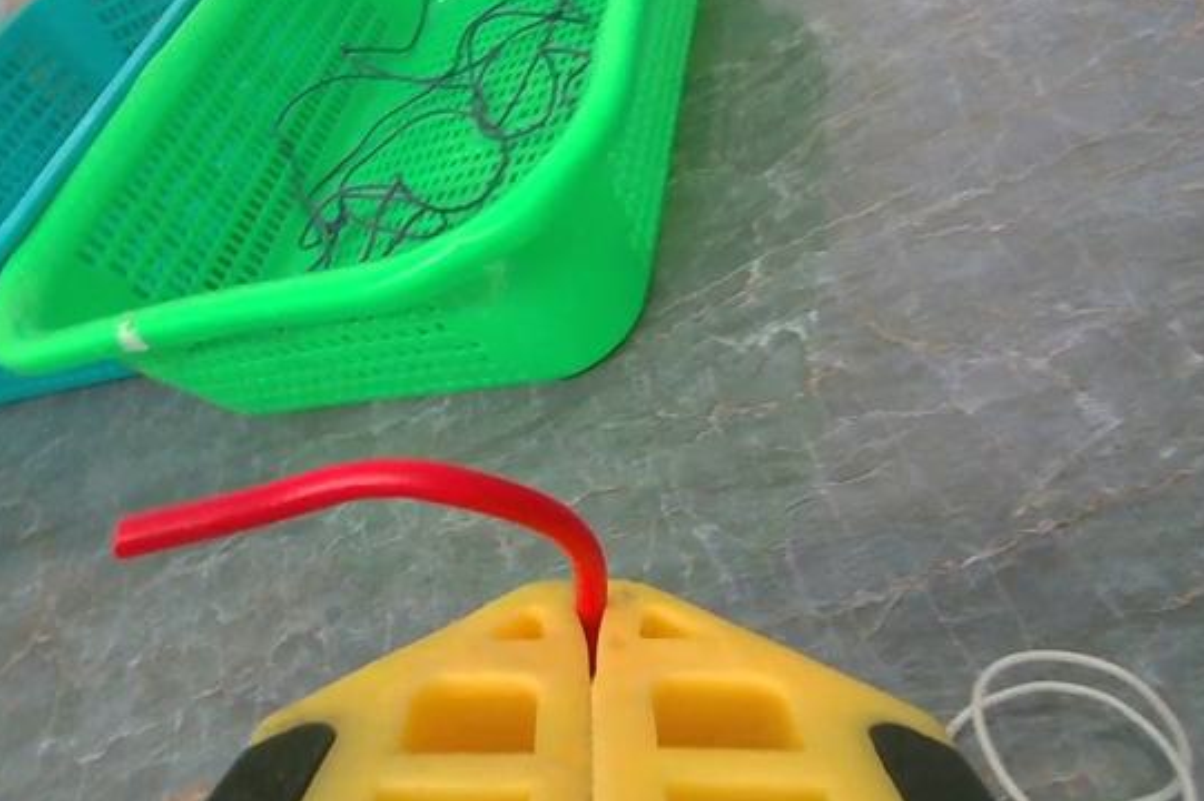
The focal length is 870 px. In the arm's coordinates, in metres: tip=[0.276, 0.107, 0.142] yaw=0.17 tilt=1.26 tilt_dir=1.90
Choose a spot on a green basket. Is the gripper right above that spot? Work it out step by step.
Green basket: pixel (168, 261)
Going straight down, the gripper lands at: (602, 627)
Gap right in the image ≈ -0.239 m
Gap up in the image ≈ 0.232 m
Image right, in the arm's axes = (cos(yaw), sin(yaw)) = (cos(0.17), sin(0.17)) = (0.986, 0.169)
Image up, in the arm's axes = (-sin(yaw), cos(yaw)) = (-0.169, 0.986)
Move = gap right × image right + gap up × image up = -0.239 × (0.986, 0.169) + 0.232 × (-0.169, 0.986) = (-0.275, 0.188) m
Target = tip + move = (0.276, 0.107) + (-0.275, 0.188) = (0.001, 0.295) m
Length of the move = √((-0.275)² + 0.188²) = 0.333 m
Lined up (within 0.02 m)? 0.333 ≥ 0.02, so no
